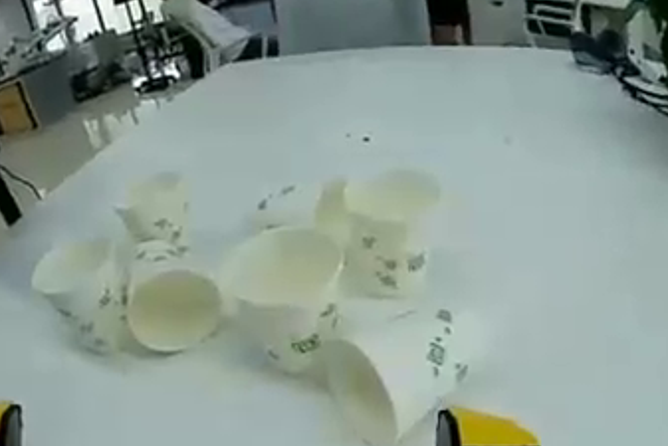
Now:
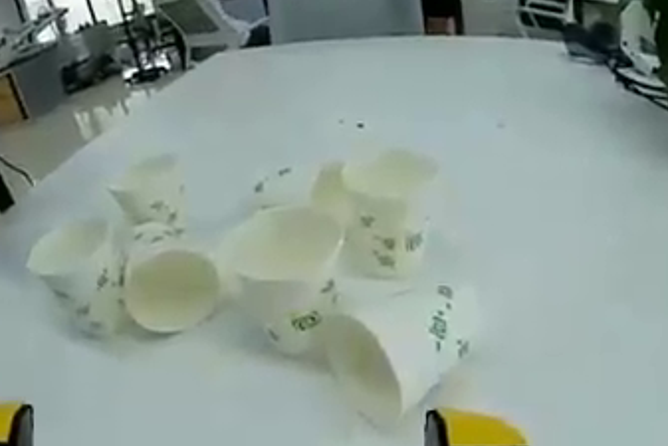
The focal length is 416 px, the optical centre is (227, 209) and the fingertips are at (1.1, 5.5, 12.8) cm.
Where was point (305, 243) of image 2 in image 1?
[306, 265]
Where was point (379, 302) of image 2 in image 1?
[378, 326]
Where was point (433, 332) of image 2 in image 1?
[430, 358]
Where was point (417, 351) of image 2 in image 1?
[414, 377]
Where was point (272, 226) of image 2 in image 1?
[274, 247]
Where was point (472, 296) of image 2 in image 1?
[473, 318]
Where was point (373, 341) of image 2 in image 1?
[371, 368]
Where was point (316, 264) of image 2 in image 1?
[316, 288]
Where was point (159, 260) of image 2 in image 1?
[161, 279]
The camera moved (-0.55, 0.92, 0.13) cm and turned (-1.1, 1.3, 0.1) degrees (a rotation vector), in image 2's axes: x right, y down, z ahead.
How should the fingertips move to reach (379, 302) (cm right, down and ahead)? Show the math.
Same point in image 1: (378, 326)
Lens distortion: too large to triangulate
Depth by eye ~ 21.9 cm
Right of the camera ~ 8.6 cm
Down from the camera ~ 5.2 cm
Offset = (right, down, depth) - fingertips = (8.6, 5.2, 21.9) - (1.1, 5.5, 12.8) = (7.5, -0.3, 9.1) cm
If I closed now, would that point be between the fingertips? no
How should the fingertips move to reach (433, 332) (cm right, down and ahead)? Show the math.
Same point in image 1: (430, 358)
Lens distortion: too large to triangulate
Depth by eye ~ 19.6 cm
Right of the camera ~ 11.0 cm
Down from the camera ~ 6.6 cm
Offset = (right, down, depth) - fingertips = (11.0, 6.6, 19.6) - (1.1, 5.5, 12.8) = (9.9, 1.1, 6.8) cm
If I closed now, would that point be between the fingertips? no
